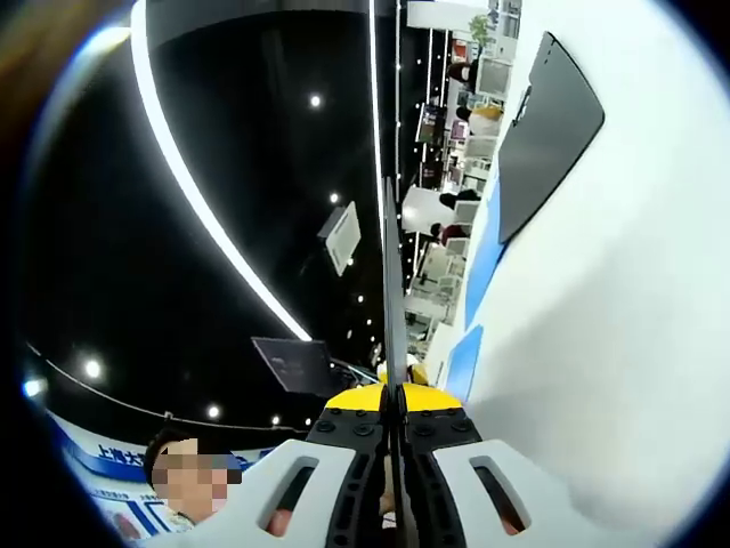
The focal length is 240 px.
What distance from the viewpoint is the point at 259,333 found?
118.92 inches

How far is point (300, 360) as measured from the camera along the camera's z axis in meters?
1.05

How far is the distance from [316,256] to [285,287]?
0.80 metres

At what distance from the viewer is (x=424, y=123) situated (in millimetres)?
3019

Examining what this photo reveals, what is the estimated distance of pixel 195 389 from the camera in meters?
2.02

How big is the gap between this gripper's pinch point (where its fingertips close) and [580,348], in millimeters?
162

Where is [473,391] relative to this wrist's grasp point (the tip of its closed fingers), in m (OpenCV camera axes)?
(0.172, 0.186, 0.328)

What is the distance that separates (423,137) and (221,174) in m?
2.73

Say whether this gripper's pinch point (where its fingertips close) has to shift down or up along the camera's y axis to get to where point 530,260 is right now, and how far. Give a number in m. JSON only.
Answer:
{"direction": "up", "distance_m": 0.084}

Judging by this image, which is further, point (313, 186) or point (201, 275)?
point (313, 186)

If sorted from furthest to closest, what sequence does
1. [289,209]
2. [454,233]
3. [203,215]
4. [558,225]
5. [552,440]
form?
[454,233] > [289,209] > [203,215] > [558,225] > [552,440]

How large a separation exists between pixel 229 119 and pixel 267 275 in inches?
80.51

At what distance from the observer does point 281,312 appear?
2.87 m

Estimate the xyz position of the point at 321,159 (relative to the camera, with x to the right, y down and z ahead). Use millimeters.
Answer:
(-1024, -1810, 3244)

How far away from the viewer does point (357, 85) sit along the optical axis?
3.27 metres

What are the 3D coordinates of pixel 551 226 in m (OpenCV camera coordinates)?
(0.233, -0.074, 0.283)

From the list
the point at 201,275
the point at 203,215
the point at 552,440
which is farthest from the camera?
the point at 201,275

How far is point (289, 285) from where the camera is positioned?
3.44 meters

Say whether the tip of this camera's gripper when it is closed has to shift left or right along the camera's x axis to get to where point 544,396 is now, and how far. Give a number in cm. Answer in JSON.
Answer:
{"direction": "right", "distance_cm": 15.1}

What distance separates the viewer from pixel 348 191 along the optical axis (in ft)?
13.93

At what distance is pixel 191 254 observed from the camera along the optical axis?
182.6 centimetres

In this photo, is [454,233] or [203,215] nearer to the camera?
[203,215]

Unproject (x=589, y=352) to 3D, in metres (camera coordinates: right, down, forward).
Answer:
(0.168, 0.062, 0.143)

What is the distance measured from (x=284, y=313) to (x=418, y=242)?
380.5 centimetres

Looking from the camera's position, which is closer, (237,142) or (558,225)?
(558,225)

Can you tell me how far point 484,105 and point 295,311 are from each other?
13.178 ft

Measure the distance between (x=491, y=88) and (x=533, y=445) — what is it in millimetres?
2731
